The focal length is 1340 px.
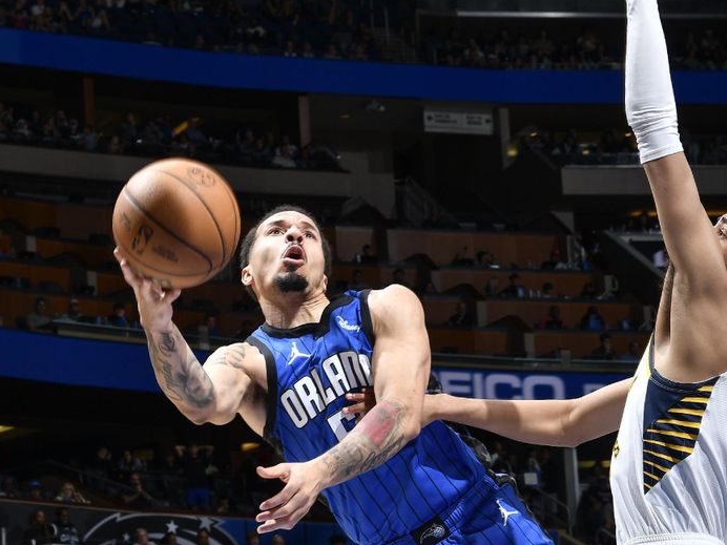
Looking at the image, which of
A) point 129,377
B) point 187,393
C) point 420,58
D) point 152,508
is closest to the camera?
point 187,393

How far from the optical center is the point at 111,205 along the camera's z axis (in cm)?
2733

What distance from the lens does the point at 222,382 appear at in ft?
15.6

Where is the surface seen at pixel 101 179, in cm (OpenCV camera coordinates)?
(-542, -193, 2765)

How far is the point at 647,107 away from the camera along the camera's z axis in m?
3.60

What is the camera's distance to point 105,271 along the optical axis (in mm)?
24801

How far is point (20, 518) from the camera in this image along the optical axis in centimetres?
1727

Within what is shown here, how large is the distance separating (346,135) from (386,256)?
647 cm

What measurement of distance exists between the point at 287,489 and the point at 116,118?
2911 cm

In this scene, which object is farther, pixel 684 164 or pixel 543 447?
pixel 543 447

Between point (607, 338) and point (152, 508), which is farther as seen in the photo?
point (607, 338)

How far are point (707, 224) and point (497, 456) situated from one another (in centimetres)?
1837

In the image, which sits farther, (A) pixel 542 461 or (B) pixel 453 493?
(A) pixel 542 461

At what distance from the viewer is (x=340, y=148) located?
3485cm

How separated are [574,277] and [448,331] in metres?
4.61

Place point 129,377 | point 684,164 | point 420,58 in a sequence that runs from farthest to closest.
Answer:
1. point 420,58
2. point 129,377
3. point 684,164

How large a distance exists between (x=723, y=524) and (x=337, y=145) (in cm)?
3124

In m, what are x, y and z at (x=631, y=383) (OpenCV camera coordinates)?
(0.84, 0.35, 4.19)

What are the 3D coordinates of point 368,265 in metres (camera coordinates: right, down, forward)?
(0.10, -0.15, 27.22)

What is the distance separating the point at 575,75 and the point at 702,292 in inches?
1157

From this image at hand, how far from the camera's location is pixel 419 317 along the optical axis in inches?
191

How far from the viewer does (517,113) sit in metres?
34.5

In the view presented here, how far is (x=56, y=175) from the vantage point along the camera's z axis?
27304 mm
